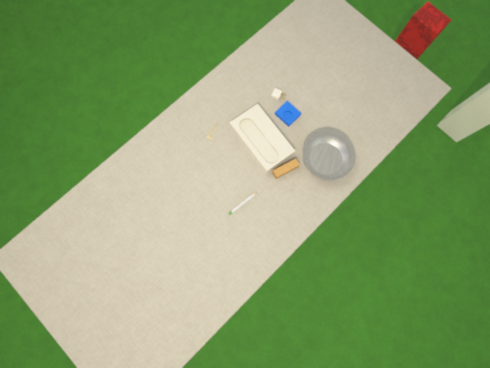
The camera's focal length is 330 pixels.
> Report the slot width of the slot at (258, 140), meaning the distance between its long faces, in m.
0.048
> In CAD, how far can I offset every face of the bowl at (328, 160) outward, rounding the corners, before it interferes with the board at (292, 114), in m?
0.080
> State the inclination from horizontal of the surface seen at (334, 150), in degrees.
2
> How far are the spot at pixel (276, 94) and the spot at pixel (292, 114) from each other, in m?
0.083
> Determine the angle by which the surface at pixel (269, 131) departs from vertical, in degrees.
90
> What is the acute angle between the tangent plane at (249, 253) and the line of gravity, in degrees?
90
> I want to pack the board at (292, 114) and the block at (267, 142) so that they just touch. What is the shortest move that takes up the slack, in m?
0.039
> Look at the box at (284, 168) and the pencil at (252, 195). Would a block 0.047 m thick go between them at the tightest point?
Yes.
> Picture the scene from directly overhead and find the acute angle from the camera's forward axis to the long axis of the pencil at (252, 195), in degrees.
47
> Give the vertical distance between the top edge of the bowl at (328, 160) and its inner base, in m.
0.042
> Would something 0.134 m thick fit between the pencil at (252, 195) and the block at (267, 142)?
No.
